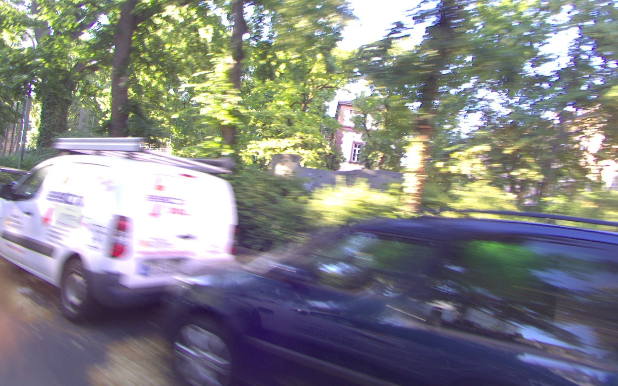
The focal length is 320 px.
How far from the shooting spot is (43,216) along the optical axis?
3.84 metres

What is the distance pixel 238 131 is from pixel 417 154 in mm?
4556

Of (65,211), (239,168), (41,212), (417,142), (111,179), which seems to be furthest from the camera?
(239,168)

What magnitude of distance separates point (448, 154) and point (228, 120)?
8.59m

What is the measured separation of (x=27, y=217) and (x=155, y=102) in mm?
11378

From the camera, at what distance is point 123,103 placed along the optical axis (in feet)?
37.2

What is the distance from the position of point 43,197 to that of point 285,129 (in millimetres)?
17826

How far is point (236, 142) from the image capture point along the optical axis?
8.51 metres

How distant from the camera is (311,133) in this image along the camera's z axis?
21.6 m

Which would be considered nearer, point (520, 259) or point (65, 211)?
point (520, 259)

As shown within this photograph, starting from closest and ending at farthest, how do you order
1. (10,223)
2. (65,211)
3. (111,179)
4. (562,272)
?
1. (562,272)
2. (111,179)
3. (65,211)
4. (10,223)

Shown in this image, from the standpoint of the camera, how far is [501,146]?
13.8 metres

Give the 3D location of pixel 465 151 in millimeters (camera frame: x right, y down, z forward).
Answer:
(5837, -1841, 11984)

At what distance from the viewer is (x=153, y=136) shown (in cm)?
1116

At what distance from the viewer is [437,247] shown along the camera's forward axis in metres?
1.85

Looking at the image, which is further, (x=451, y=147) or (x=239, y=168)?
(x=451, y=147)

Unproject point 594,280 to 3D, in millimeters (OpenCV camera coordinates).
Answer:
(1356, 365, 1519)

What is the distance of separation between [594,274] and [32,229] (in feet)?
17.7

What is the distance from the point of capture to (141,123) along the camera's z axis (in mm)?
10978

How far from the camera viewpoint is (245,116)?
8283mm

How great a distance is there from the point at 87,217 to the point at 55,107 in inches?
811

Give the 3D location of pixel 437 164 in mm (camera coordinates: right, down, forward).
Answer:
(4868, -1369, 12165)
